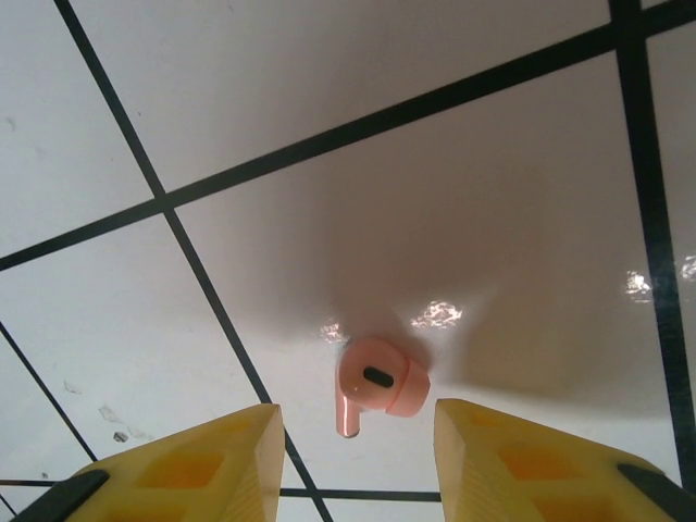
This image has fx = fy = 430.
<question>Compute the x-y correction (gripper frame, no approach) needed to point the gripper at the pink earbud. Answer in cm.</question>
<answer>Adjust 0.5 cm to the right and 0.7 cm up.</answer>
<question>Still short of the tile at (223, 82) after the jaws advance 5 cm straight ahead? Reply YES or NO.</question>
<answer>NO.</answer>
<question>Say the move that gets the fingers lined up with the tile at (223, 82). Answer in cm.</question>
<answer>Correction is 2.8 cm to the left and 6.7 cm up.</answer>
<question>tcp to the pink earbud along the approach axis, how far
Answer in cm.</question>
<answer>It's 0.6 cm.</answer>
